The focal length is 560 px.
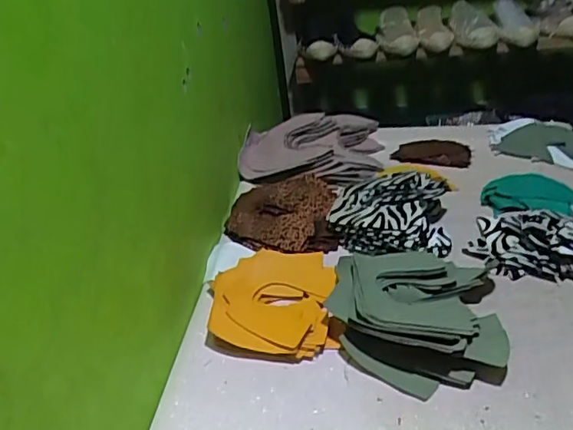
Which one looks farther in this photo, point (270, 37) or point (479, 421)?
point (270, 37)

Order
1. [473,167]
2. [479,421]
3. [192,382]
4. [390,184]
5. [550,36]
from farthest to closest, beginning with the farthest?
[550,36]
[473,167]
[390,184]
[192,382]
[479,421]

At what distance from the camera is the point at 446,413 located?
0.587 metres

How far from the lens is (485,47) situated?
3.570 ft

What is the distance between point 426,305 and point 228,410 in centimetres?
25.7

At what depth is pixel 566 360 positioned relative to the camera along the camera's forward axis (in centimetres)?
62.8

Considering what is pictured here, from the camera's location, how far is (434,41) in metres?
1.109

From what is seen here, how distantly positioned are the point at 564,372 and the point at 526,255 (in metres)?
0.175

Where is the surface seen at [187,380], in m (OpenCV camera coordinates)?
(-0.114, 0.190, 0.642)

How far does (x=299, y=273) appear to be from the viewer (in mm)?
751

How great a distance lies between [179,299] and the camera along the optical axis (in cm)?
68.4

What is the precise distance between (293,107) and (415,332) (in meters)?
0.909

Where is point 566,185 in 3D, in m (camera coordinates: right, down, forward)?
(0.457, -0.048, 0.912)

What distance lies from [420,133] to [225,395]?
638 mm

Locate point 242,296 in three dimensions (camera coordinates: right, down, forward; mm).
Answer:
(-58, 107, 736)

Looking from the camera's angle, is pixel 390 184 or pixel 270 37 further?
pixel 270 37

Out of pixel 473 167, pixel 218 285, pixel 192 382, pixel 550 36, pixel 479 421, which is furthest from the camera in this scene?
pixel 550 36

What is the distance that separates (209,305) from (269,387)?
159 millimetres

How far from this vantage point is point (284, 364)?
660 mm

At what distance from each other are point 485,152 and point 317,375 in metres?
0.564

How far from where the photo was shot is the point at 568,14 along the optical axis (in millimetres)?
1121

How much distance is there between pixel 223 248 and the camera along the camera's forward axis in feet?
2.702
